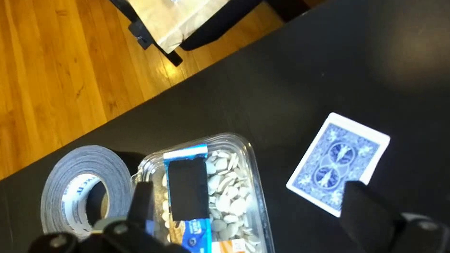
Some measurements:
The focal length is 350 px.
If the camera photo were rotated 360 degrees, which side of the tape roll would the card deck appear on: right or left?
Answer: right
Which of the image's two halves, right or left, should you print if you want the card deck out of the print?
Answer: left
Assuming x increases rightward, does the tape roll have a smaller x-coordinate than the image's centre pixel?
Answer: yes
